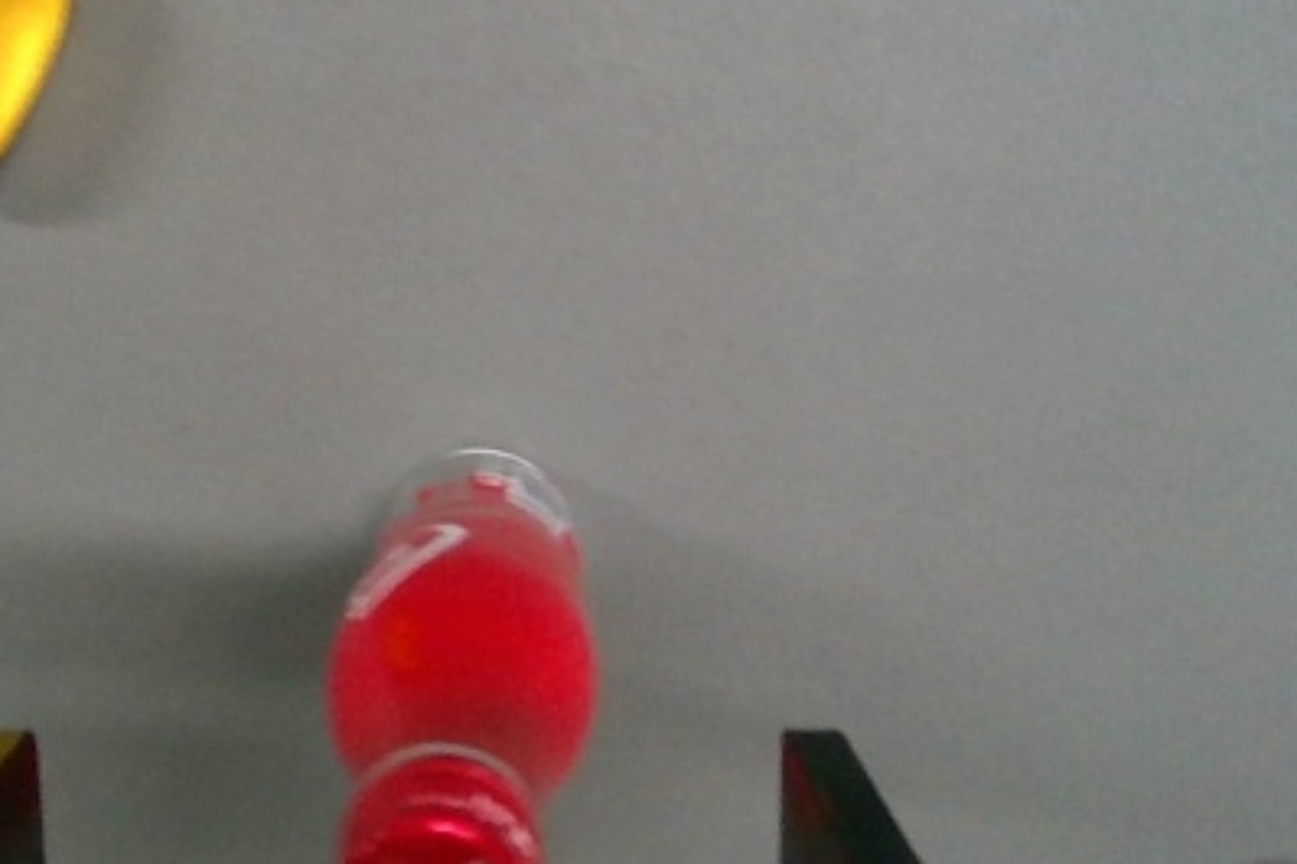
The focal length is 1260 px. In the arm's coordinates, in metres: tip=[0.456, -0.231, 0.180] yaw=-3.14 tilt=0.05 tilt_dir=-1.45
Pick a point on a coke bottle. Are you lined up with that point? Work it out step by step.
Coke bottle: pixel (461, 715)
Going straight down, the gripper lands at: (420, 615)
Gap right in the picture: about 0.007 m
Gap up in the picture: about -0.011 m
Picture right, in the arm's axes = (cos(yaw), sin(yaw)) = (cos(-3.14), sin(-3.14)) = (-1.000, -0.002)
Picture up, in the arm's axes = (-sin(yaw), cos(yaw)) = (0.002, -1.000)
Move = gap right * picture right + gap up * picture up = 0.007 * (-1.000, -0.002) + (-0.011) * (0.002, -1.000) = (-0.007, 0.011) m
Goal = tip + move = (0.456, -0.231) + (-0.007, 0.011) = (0.449, -0.220) m
Length of the move = sqrt((-0.007)^2 + 0.011^2) = 0.013 m
Lined up (within 0.02 m)? 0.013 < 0.02, so yes
